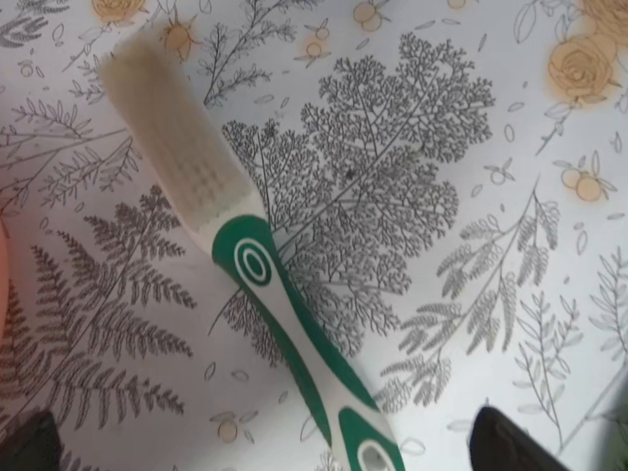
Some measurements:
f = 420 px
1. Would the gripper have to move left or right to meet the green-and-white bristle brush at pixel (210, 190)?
left
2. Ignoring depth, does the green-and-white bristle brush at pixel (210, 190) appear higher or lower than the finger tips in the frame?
higher
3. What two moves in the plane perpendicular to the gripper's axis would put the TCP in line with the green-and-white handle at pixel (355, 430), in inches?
right: 1.3 in and down: 2.0 in
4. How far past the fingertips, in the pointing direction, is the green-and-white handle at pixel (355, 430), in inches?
1.4 in
